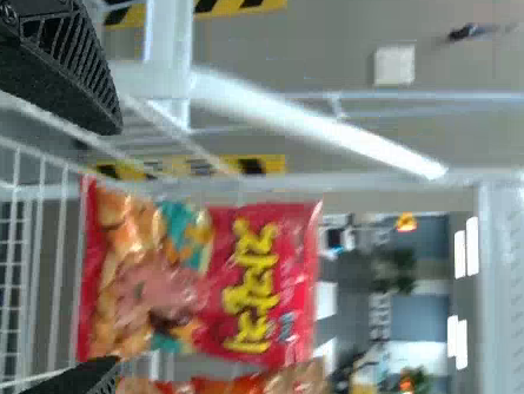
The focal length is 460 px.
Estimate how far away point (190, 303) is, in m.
0.395
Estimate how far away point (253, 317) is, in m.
0.417
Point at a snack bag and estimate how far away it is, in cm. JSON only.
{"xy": [184, 278], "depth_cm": 40.1}
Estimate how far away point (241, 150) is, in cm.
162.3
